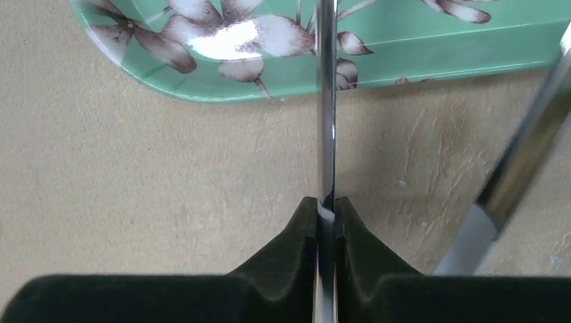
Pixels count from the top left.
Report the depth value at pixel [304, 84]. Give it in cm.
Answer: 13 cm
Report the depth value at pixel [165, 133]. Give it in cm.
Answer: 16 cm
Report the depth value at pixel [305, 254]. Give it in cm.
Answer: 9 cm
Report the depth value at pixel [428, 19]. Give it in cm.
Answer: 12 cm
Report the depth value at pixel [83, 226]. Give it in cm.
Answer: 18 cm
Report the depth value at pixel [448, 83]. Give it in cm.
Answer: 13 cm
